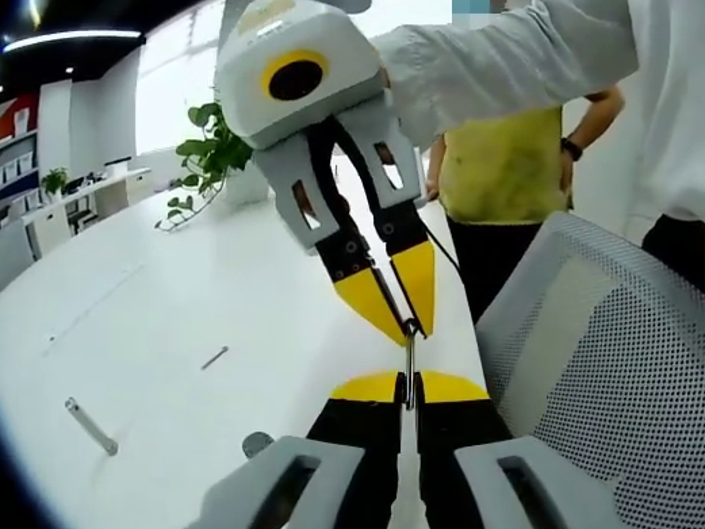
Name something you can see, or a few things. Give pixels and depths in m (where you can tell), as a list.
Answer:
- person (505, 161): 0.569 m
- cotter pin (410, 355)

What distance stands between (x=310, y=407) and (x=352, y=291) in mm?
139

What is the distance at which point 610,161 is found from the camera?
4.782ft

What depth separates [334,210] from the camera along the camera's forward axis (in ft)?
0.47

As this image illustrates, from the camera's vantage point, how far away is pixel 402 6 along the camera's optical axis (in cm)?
162.2

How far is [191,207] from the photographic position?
1.922 ft

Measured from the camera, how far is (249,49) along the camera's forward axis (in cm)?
7.6

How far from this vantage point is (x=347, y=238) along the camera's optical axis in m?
0.14

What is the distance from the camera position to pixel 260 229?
602 millimetres

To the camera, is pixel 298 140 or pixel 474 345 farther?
pixel 474 345

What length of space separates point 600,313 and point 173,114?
3830 mm

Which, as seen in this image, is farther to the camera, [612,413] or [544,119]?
[544,119]

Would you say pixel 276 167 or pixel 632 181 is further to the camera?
pixel 632 181

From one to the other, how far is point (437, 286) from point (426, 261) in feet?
0.85

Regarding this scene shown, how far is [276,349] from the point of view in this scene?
28.3 centimetres

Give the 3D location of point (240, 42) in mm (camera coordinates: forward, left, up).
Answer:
(76, 46, 79)

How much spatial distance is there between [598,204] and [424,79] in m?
2.46

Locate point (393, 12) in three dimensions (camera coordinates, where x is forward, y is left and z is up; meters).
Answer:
(1.670, -0.223, 2.073)
